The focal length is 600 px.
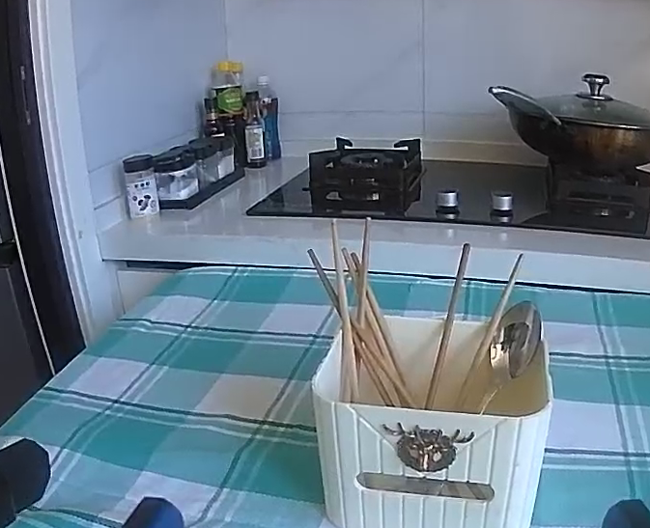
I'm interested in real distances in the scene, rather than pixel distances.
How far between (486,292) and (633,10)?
2.651 feet

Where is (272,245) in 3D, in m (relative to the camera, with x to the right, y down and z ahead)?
(-0.078, -0.028, 0.891)

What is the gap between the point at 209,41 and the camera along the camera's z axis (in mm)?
1295

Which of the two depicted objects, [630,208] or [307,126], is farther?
[307,126]

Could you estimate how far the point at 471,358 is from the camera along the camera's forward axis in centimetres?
46.0

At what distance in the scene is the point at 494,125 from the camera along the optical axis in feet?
4.190

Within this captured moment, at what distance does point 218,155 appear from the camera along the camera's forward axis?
3.888 ft

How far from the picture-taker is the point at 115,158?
1.016 meters

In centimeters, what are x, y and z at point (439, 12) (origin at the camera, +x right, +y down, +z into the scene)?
(24.0, -56.6, 122.1)

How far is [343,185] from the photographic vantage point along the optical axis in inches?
42.14

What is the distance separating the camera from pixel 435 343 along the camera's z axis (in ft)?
1.530

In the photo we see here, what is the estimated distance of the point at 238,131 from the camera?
4.305ft

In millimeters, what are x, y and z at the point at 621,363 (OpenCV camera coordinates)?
(331, 106, 601)

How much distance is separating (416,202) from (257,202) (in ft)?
0.943

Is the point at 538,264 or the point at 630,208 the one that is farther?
the point at 630,208

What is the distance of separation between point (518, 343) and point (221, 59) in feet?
3.776

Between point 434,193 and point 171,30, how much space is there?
2.089 feet

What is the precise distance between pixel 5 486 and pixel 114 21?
101.6cm

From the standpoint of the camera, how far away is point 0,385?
3.763ft

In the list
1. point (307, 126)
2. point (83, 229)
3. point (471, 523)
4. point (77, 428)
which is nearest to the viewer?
point (471, 523)

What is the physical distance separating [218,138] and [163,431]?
797mm

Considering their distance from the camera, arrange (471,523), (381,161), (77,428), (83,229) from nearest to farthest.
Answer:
(471,523) → (77,428) → (83,229) → (381,161)

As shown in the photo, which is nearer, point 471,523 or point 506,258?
point 471,523
